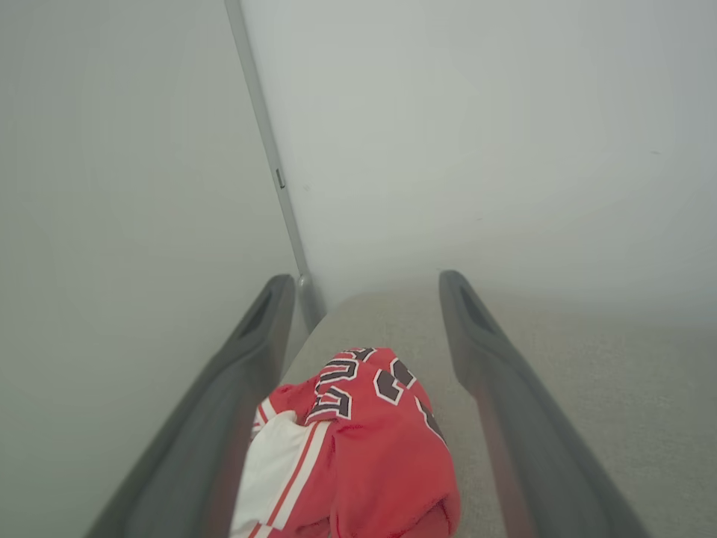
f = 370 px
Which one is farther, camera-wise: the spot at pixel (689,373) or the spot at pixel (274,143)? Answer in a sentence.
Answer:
The more distant is the spot at pixel (274,143).
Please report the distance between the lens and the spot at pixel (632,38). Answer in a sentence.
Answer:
It's about 0.371 meters away.
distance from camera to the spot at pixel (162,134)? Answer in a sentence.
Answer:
That's 0.428 meters.
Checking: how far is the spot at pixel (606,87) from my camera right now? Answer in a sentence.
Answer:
It's 0.406 meters away.
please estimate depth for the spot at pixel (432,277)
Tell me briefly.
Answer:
0.667 meters from the camera.
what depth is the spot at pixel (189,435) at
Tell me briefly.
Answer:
Estimated at 0.063 meters.
